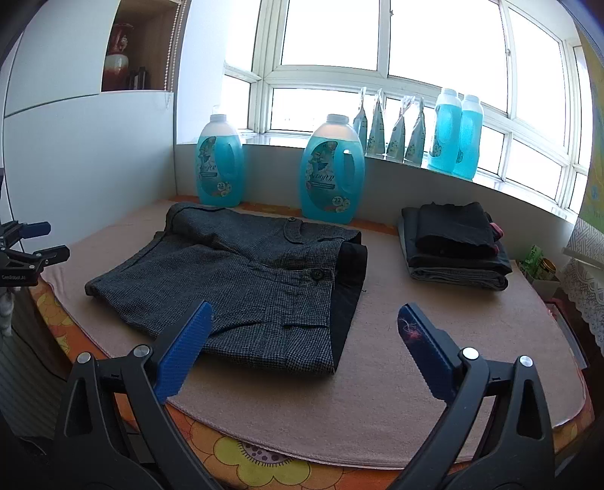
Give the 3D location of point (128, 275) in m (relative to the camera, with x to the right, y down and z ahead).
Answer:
(-0.287, 0.060, 0.301)

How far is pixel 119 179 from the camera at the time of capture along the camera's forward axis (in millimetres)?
515

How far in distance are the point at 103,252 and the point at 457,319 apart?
0.71 meters

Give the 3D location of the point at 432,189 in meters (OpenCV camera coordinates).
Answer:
(0.351, -0.139, 0.559)

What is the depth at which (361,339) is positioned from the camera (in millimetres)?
269

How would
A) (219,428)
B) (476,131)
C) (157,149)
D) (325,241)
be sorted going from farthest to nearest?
(157,149) > (476,131) > (325,241) > (219,428)

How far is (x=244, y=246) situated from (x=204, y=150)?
39.1 centimetres

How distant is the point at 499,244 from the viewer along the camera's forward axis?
36.9cm

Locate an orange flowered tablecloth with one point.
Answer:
(241, 460)

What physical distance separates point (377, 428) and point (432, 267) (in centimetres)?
30.4

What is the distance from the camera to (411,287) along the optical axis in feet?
1.22

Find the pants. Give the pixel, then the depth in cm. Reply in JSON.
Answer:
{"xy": [234, 274], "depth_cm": 34.2}

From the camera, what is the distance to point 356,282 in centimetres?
35.6

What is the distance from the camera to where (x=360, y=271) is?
36.2cm

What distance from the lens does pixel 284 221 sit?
541 millimetres

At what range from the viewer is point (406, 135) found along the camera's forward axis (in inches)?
26.28

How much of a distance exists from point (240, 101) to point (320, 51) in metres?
0.58

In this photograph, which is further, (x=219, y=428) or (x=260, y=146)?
(x=260, y=146)

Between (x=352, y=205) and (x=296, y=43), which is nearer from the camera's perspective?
(x=352, y=205)
